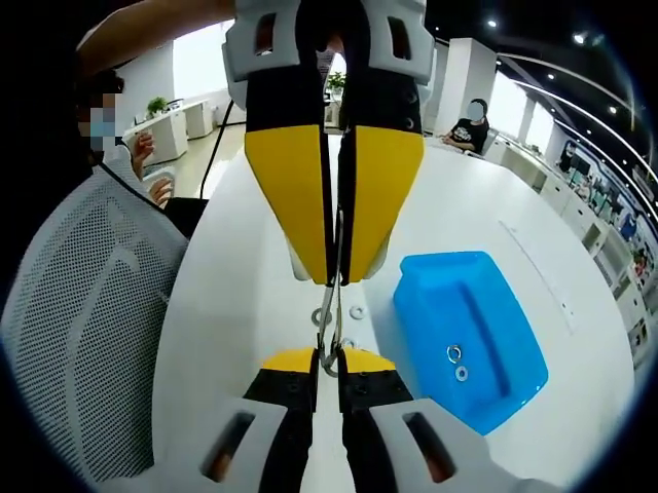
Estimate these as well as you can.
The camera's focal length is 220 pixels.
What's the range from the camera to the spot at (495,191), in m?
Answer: 0.483
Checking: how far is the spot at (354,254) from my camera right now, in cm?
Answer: 6.4
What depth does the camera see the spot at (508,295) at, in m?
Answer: 0.167
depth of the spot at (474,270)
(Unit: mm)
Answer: 213
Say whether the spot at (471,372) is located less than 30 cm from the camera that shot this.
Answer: yes
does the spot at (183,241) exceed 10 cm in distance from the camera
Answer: yes
